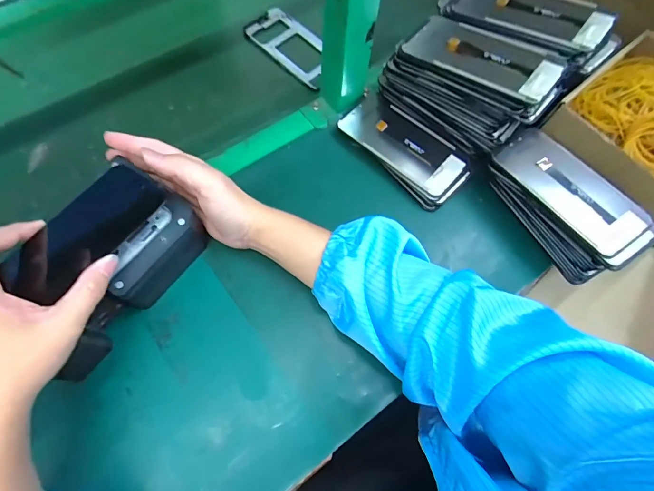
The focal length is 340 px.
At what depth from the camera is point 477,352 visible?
10.23 inches

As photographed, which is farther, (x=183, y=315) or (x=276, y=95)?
(x=276, y=95)

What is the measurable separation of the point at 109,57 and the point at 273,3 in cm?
25.7

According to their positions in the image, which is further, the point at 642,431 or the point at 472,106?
the point at 472,106

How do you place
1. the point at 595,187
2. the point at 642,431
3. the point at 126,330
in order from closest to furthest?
the point at 642,431
the point at 126,330
the point at 595,187

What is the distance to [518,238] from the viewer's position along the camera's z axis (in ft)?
1.361

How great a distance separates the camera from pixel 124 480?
30.0 centimetres

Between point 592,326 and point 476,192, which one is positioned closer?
point 476,192

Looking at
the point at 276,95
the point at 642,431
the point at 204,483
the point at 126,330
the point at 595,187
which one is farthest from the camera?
the point at 276,95

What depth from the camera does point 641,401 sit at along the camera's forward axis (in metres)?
0.208

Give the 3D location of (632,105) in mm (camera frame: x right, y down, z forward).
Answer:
(324, -147, 378)

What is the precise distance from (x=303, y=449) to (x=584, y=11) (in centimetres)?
52.1

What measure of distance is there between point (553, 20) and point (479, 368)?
37.5cm

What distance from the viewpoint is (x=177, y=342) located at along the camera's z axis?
0.344 metres

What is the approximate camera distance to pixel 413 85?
1.395 feet

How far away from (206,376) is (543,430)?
0.282 m

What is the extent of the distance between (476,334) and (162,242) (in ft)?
0.934

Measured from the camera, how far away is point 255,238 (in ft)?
1.112

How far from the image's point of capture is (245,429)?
0.319m

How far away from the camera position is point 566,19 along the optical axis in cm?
37.3

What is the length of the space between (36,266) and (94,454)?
17.9 centimetres

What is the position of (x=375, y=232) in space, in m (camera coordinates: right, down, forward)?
(0.044, -0.011, 0.318)

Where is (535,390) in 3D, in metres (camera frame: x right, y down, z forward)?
(0.141, 0.098, 0.232)
